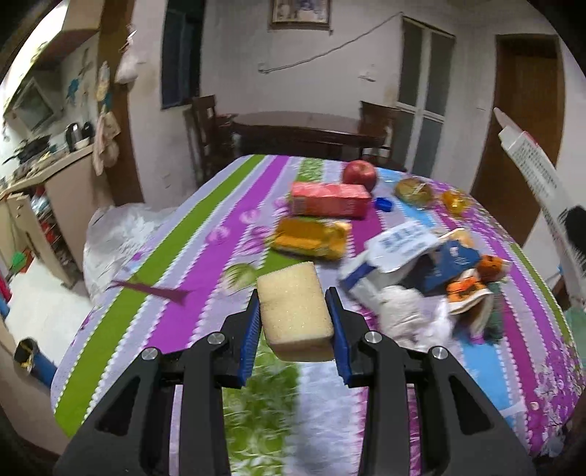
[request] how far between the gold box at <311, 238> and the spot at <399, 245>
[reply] ~11.8 cm
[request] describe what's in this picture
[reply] A black gripper holds a pale tan object over a table with a colourful striped cloth, with assorted packets and crumpled items on it and a wooden table and chairs in the room behind.
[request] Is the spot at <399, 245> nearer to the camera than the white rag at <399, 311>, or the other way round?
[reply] the white rag
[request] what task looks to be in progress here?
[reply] picking up an object at a cluttered table
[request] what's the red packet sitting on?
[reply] the striped, patterned tablecloth
